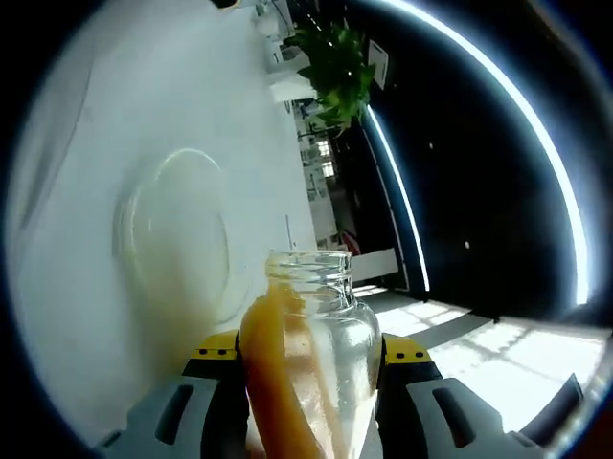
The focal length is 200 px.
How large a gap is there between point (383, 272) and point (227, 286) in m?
5.611

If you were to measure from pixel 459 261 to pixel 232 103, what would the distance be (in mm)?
3402

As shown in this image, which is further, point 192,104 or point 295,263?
point 192,104

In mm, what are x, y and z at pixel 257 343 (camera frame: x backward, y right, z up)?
(-71, -24, -43)

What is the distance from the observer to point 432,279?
3477mm

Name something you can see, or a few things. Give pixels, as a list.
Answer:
- green plant (335, 62)
- white table (86, 115)
- clear Petri dish (177, 239)

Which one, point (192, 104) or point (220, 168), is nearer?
point (192, 104)

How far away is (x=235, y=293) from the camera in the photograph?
142 millimetres

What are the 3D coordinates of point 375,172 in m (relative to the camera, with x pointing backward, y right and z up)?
(-5.088, 1.593, 1.714)

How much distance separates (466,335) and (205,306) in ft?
8.644

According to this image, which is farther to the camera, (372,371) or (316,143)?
(316,143)

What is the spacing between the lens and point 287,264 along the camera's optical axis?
0.286 ft

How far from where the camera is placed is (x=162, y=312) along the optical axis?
66mm

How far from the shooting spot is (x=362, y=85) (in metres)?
0.413

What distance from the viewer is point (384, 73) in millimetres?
2663

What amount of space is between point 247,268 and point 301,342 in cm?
12.1

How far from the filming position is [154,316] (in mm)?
61

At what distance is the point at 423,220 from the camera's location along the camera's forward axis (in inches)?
134.48
